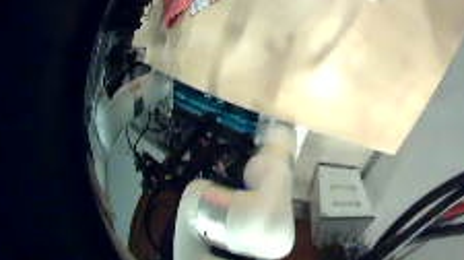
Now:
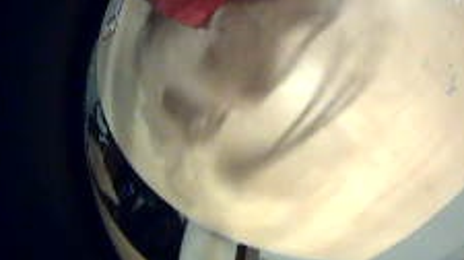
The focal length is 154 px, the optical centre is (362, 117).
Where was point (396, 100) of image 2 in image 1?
[354, 11]
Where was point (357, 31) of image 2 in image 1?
out of view
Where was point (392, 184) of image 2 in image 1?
[375, 57]
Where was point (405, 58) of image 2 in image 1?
out of view
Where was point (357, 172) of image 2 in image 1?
[351, 49]
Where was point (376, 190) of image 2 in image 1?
[366, 62]
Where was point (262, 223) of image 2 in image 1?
[312, 98]
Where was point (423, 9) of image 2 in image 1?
out of view
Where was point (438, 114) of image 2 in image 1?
[381, 13]
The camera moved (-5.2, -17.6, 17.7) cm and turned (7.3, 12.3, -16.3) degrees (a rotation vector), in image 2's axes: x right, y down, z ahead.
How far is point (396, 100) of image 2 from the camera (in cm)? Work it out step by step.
Same point in image 1: (354, 11)
Lens distortion: too large to triangulate
Depth ≈ 13.4 cm
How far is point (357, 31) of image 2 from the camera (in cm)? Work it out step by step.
Same point in image 1: out of view, so can't triangulate
Depth ≈ 10.1 cm
